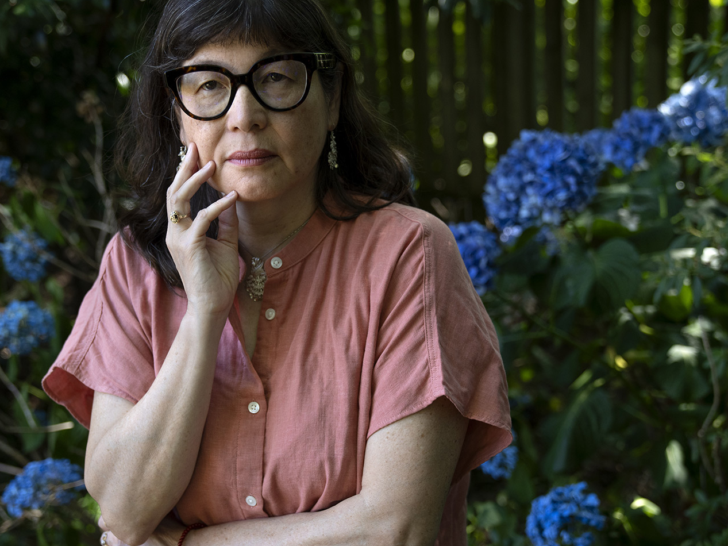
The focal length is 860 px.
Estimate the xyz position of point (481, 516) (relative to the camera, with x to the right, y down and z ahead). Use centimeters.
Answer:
(30, 63, 221)

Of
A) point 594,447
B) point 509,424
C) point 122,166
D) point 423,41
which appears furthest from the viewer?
point 423,41

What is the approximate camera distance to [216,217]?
1.43 m

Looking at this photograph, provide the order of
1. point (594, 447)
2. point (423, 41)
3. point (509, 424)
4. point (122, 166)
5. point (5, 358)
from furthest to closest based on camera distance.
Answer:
point (423, 41)
point (5, 358)
point (594, 447)
point (122, 166)
point (509, 424)

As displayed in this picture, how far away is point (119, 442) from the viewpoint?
1400mm

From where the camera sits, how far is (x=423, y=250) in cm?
145

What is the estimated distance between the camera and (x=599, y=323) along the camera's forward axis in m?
2.95

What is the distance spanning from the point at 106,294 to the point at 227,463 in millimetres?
386

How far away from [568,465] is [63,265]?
60.8 inches

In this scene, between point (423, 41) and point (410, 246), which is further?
point (423, 41)

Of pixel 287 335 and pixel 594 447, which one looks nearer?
pixel 287 335

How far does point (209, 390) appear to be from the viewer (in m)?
1.39

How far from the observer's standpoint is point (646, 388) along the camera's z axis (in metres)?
2.65

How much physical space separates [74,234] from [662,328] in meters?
1.92

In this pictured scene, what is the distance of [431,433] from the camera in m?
1.37

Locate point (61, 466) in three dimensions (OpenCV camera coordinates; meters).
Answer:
(-0.78, 0.50, 2.18)

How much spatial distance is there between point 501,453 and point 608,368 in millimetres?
471

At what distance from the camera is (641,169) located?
2865mm

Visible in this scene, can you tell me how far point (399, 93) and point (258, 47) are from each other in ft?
11.4

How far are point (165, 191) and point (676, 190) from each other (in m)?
1.68

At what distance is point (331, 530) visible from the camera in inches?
53.2

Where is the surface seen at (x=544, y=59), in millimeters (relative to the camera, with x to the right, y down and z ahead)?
(946, -1117, 4567)

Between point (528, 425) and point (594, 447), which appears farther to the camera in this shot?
point (528, 425)
